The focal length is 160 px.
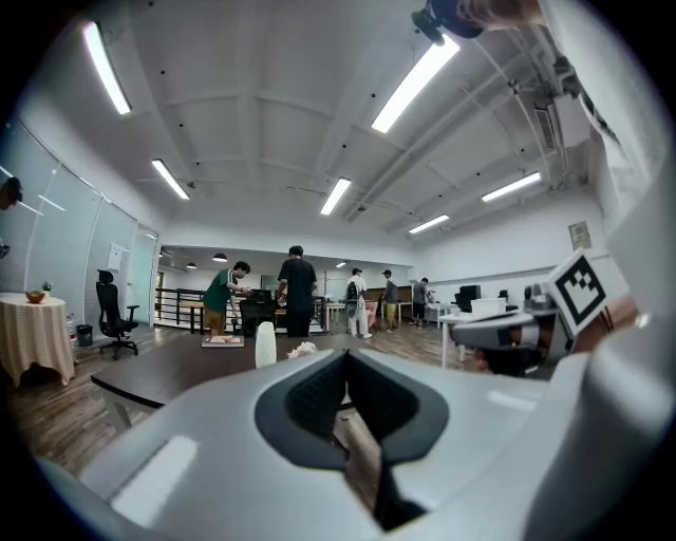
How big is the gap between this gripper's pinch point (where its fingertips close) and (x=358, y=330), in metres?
3.80

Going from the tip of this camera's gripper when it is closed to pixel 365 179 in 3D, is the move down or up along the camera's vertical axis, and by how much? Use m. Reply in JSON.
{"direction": "up", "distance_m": 2.017}

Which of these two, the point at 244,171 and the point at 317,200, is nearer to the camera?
the point at 244,171

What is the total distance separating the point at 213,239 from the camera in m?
3.24

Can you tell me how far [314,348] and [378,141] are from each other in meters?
3.06

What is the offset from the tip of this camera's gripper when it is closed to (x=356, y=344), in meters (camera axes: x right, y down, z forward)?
(0.088, 0.413, 0.821)

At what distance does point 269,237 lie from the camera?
377.9 centimetres

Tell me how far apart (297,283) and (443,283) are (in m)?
4.58

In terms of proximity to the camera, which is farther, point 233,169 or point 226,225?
point 226,225

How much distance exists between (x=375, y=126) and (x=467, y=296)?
3849 millimetres

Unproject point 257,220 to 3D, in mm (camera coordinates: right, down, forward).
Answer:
(-2141, -1272, 3705)

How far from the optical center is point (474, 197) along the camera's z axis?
2.90m

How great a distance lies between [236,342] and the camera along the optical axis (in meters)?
0.74

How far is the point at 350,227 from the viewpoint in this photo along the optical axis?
4670mm

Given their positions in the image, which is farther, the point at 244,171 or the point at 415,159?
the point at 244,171

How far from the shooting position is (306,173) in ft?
10.17

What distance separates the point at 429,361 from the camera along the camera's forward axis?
200.3 cm

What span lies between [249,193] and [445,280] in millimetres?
6105

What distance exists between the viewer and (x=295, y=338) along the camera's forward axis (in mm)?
1014

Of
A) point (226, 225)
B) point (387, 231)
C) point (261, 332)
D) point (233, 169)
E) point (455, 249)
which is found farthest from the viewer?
point (387, 231)

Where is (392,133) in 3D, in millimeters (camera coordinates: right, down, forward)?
(816, -2168, 2009)

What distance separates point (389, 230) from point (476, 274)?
296.6 centimetres

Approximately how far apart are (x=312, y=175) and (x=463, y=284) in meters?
4.91

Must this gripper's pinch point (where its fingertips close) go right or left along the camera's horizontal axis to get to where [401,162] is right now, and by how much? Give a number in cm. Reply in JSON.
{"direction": "right", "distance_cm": 112.8}

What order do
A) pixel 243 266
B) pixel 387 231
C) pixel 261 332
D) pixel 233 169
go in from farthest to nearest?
pixel 387 231
pixel 233 169
pixel 243 266
pixel 261 332

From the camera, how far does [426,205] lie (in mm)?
3714

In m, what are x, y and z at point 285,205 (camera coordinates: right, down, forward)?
(-1.499, -1.754, 4.027)
